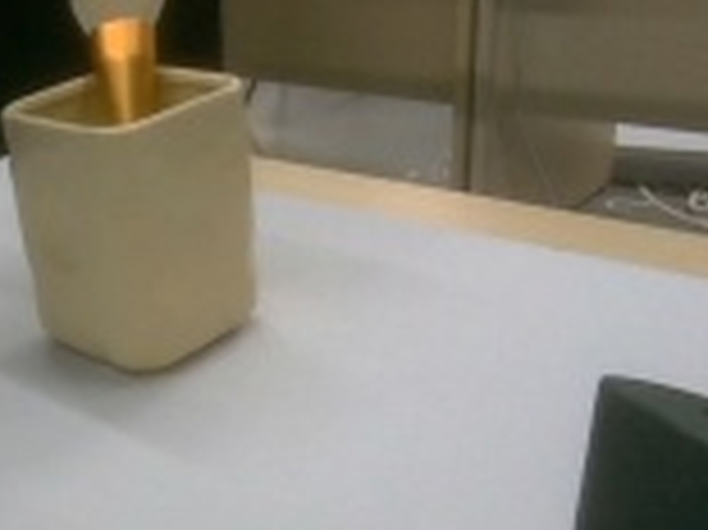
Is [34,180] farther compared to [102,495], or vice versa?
[34,180]

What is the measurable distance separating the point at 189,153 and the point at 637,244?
284mm

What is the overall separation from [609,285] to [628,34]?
4.426 feet

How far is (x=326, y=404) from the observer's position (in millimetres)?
395

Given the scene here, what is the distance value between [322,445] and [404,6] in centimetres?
163.1

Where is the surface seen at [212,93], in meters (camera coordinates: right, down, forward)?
(-0.057, -0.068, 0.402)

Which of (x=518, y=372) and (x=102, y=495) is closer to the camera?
(x=102, y=495)

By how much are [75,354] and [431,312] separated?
160 millimetres

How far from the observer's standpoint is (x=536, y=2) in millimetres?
1795

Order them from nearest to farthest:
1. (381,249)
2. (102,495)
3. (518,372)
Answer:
1. (102,495)
2. (518,372)
3. (381,249)

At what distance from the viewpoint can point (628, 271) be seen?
49.6 cm

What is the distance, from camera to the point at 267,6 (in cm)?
205.3

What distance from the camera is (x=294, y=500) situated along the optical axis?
340 mm

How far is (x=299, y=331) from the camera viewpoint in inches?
17.67

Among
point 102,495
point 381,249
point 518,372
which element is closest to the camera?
point 102,495

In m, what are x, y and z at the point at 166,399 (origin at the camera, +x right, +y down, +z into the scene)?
(-0.075, 0.054, 0.396)

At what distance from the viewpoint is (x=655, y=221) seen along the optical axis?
7.572 ft

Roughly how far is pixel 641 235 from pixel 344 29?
1.471 m

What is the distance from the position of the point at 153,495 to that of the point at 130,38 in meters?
0.196

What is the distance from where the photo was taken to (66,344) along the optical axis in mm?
437

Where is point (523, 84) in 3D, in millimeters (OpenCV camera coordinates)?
(274, -306, 1876)

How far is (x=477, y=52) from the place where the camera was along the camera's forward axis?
1.863 m

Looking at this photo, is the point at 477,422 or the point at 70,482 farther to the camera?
the point at 477,422
